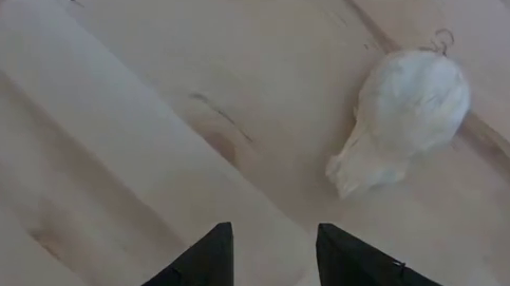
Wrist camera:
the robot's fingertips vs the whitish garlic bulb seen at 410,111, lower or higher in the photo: lower
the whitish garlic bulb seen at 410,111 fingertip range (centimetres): 7.2
